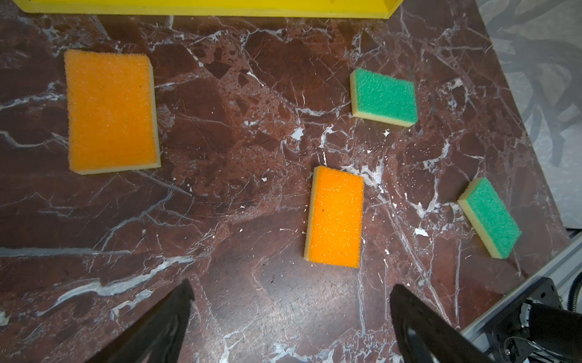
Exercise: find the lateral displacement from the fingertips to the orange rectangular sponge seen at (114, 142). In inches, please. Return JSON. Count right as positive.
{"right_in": -6.8}

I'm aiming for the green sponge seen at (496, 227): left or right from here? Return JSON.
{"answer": "right"}

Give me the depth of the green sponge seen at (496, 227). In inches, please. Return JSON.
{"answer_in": 13.7}

